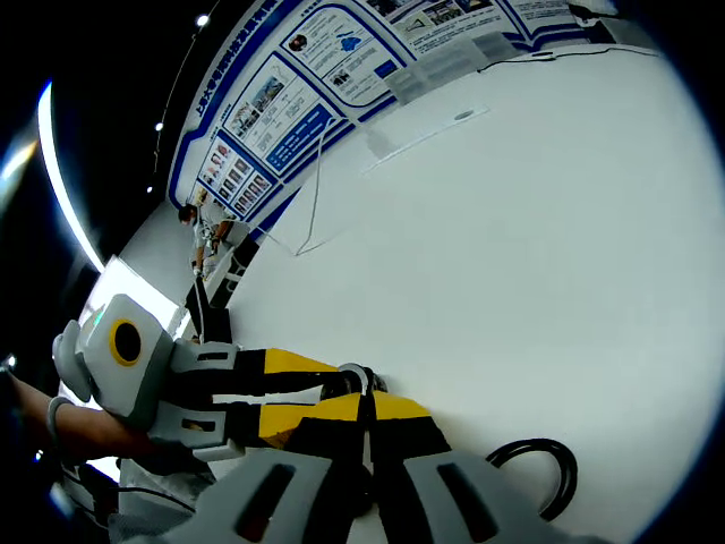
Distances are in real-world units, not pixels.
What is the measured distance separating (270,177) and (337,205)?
266.1 cm

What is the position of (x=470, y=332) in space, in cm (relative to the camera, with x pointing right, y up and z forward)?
(5.9, -3.0, 12.5)

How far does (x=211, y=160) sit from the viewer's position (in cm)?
242.2

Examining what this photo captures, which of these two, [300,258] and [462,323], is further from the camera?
[300,258]

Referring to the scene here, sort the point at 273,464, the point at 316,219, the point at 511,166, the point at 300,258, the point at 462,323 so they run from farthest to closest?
1. the point at 316,219
2. the point at 300,258
3. the point at 511,166
4. the point at 462,323
5. the point at 273,464

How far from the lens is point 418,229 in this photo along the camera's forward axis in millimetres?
216

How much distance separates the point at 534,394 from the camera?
8.1cm

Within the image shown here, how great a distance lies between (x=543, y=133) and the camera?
169mm

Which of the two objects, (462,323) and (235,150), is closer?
(462,323)

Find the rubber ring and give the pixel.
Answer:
[355,374]

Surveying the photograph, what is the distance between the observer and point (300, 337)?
0.239 metres

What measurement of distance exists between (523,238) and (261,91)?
8.627 feet

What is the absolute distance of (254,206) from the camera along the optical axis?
3.016 meters

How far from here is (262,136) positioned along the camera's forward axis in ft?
6.867

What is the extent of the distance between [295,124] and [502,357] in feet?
8.410

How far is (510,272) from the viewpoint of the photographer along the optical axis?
128 mm

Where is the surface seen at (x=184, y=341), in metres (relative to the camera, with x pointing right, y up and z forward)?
(-0.138, -0.046, 0.138)

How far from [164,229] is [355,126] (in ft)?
12.815
